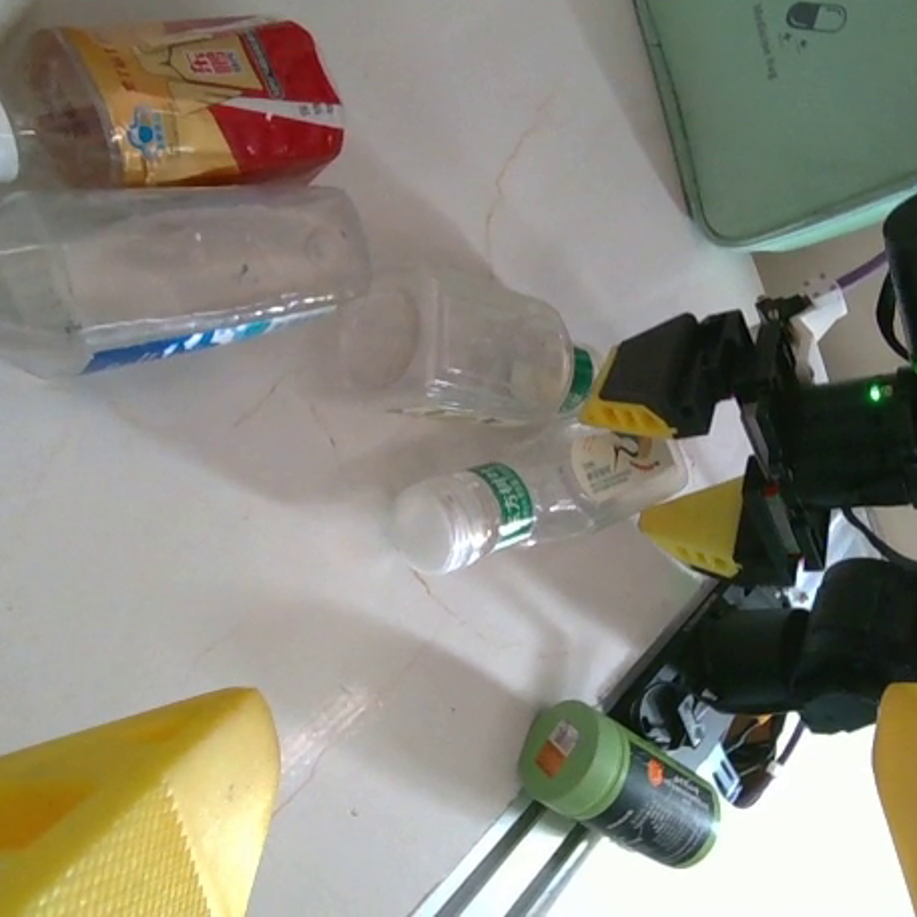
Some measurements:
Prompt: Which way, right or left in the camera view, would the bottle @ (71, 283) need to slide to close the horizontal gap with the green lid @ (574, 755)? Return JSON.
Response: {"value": "right"}

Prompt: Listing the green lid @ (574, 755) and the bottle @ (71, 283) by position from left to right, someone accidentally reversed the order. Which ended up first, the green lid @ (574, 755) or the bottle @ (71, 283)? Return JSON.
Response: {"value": "the green lid"}

